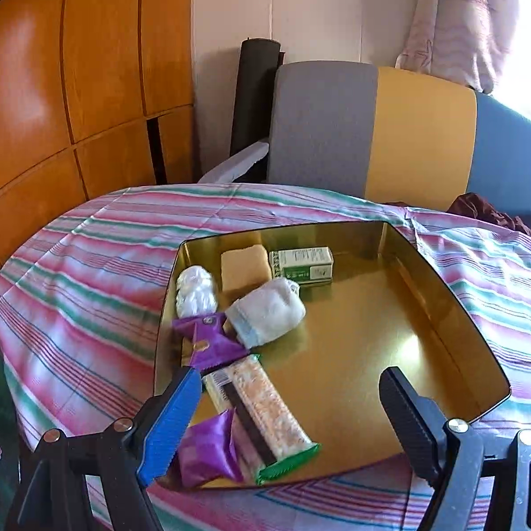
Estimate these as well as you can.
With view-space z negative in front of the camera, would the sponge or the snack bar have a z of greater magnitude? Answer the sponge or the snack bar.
The sponge.
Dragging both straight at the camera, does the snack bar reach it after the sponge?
No.
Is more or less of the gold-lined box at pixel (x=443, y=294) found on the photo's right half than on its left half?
More.
